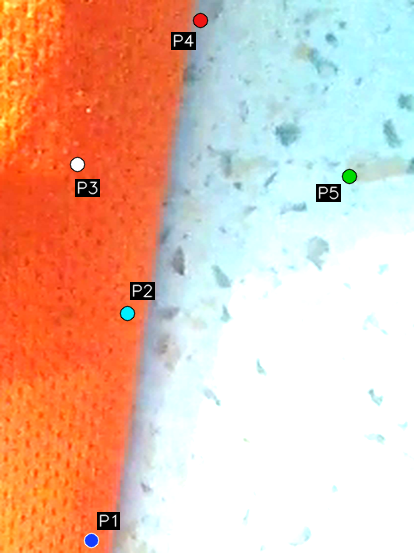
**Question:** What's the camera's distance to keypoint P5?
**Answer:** The depth at keypoint P5 is 8.3 centimetres.

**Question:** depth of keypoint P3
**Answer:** From the viewpoint of this photo, keypoint P3 is 7.6 centimetres away.

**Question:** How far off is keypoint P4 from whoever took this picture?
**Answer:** Keypoint P4 lies at roughly 8.3 centimetres from the camera.

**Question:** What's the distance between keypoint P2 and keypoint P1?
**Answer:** Measured in 3D, the distance from keypoint P2 to keypoint P1 is 3.0 centimetres.

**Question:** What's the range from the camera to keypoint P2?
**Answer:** Keypoint P2 has a depth from the camera of 8.2 centimetres.

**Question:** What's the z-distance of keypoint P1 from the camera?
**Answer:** Keypoint P1 sits 9.1 centimetres from the camera.

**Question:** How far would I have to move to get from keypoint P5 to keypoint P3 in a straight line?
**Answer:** The actual distance between keypoint P5 and keypoint P3 is close to 2.9 centimetres.

